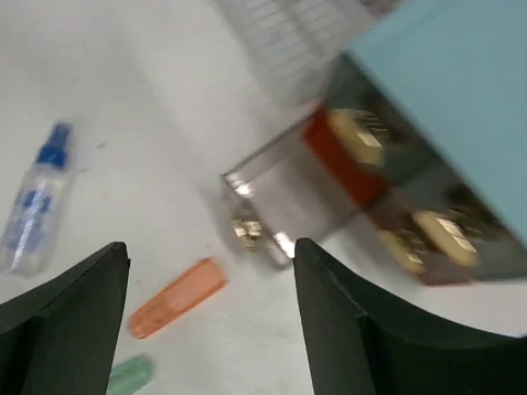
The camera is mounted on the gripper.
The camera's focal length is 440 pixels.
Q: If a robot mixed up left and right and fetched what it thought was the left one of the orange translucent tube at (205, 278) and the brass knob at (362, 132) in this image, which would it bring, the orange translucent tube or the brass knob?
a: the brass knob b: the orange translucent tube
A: a
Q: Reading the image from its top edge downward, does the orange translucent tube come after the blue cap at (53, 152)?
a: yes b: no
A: a
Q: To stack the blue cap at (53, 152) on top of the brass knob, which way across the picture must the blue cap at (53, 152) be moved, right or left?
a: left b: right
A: b
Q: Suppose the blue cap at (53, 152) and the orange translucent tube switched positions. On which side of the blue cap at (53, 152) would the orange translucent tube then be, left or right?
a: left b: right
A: a
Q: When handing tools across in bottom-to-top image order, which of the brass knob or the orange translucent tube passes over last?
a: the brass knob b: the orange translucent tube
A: a
